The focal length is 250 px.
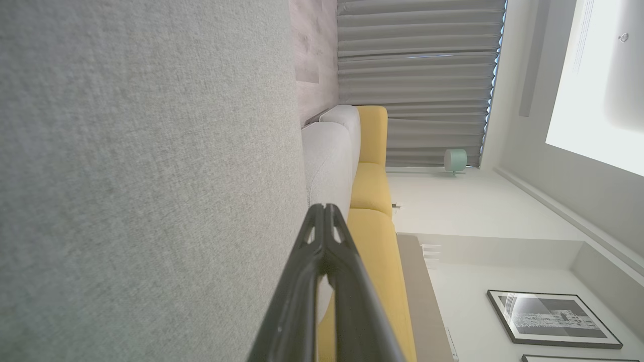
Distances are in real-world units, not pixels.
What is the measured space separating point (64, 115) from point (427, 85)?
3810mm

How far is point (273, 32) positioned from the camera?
26.7 cm

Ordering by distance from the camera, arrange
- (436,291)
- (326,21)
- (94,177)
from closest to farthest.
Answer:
(94,177)
(436,291)
(326,21)

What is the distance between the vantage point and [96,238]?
0.328ft

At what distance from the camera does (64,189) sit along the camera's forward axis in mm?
89

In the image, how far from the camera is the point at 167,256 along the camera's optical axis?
0.439 feet

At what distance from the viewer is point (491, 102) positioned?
3.137m

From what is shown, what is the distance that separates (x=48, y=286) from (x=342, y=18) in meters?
3.848

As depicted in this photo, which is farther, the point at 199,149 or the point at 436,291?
the point at 436,291

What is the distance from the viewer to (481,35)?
2.952 meters

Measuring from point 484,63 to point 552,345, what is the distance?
124.38 inches

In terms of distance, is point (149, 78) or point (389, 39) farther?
point (389, 39)

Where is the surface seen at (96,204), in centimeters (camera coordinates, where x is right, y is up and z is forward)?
(-9.4, -0.5, 10.0)

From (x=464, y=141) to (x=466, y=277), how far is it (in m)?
2.273

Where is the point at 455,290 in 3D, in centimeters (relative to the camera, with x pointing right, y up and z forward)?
(96.8, -71.3, 177.9)

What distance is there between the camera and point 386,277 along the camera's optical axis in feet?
3.716

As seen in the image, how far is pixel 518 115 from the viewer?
9.810 feet

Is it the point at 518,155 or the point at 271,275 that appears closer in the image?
the point at 271,275

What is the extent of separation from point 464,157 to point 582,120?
114.2 centimetres

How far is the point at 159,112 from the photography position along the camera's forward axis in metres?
0.125

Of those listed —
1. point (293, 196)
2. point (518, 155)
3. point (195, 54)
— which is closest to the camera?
point (195, 54)

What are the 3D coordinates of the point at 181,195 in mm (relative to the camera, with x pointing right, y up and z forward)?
(-81, -2, 142)

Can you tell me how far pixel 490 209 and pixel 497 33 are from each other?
2249mm
